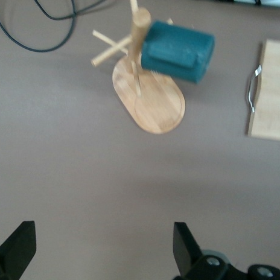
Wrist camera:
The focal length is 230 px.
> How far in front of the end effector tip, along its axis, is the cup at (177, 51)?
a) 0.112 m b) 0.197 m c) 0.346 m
b)
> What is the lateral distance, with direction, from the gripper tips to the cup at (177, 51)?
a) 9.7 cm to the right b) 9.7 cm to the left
a)
